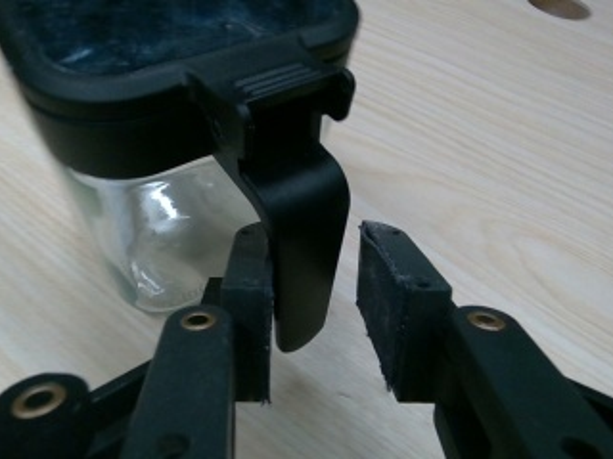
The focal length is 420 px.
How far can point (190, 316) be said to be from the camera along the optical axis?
0.068 m

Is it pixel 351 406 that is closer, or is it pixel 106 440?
pixel 106 440

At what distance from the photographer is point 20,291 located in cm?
13.1

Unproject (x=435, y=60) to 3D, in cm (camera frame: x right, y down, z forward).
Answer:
(7.8, -10.2, 25.6)

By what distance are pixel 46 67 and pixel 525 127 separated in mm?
225

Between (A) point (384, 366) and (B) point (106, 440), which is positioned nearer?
(B) point (106, 440)

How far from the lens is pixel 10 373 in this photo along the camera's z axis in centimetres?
11.6

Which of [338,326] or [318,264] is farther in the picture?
[338,326]

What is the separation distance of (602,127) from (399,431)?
21.1cm

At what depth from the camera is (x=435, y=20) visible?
288 millimetres

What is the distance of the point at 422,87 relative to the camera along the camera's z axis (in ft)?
0.774

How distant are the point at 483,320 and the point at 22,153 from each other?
181mm

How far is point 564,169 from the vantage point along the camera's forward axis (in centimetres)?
21.1

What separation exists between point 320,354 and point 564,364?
84 mm

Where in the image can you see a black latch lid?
(163, 58)

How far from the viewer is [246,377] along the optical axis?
0.240 feet

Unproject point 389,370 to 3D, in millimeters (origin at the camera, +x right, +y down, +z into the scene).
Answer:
(16, 27, 80)

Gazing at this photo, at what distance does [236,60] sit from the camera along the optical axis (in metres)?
0.073
